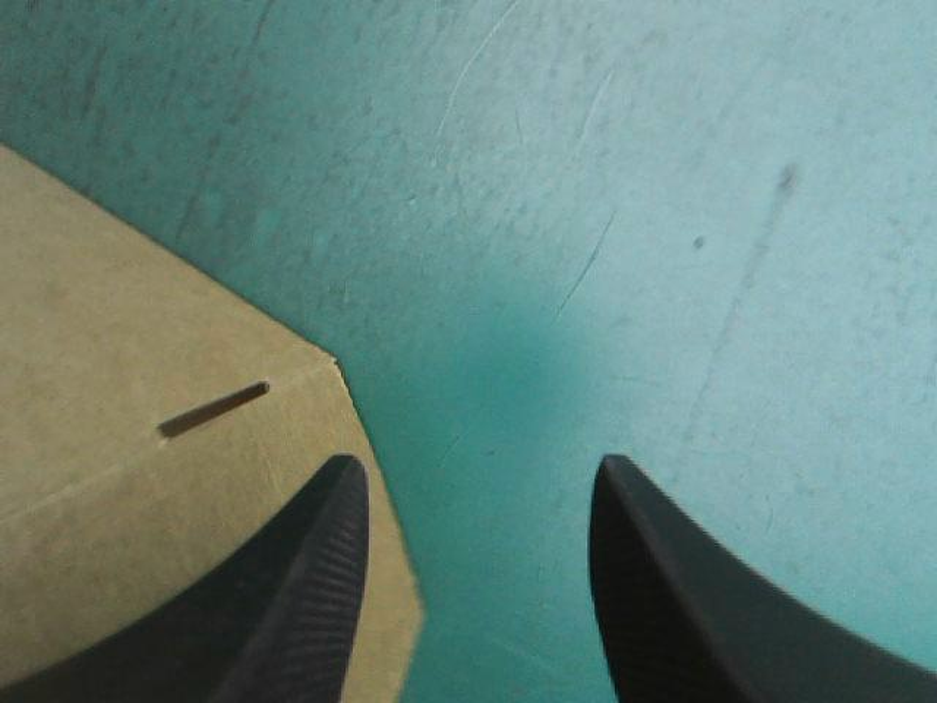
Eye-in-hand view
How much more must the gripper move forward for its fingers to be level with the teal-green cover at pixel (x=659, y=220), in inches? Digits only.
5.9
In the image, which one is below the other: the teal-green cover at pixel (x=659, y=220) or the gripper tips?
the gripper tips
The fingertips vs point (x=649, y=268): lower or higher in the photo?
lower
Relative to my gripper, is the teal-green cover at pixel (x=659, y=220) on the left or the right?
right
